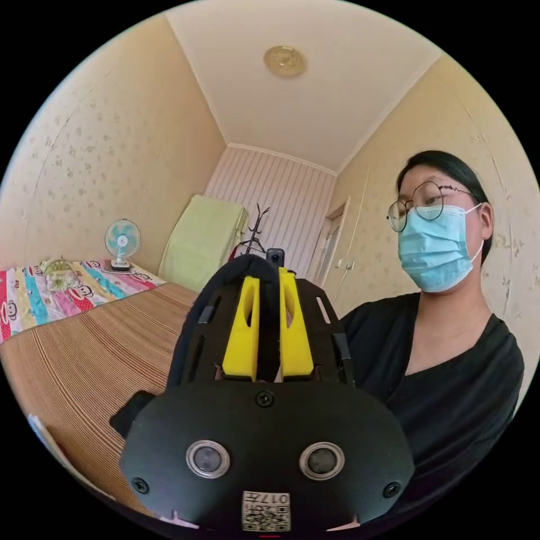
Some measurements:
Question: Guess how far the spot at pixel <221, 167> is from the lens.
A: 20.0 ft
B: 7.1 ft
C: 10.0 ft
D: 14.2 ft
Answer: B: 7.1 ft

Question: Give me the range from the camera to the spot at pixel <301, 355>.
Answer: 0.2 ft

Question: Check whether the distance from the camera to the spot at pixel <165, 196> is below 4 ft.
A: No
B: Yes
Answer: A: No

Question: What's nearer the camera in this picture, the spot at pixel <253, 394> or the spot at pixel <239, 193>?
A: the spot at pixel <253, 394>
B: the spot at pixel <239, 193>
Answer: A: the spot at pixel <253, 394>

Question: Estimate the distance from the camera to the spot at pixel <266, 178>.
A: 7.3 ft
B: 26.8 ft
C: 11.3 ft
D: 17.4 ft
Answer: A: 7.3 ft

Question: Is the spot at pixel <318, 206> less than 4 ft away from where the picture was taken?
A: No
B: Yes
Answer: A: No

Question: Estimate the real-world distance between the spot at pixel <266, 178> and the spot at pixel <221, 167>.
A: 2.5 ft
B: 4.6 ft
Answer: A: 2.5 ft

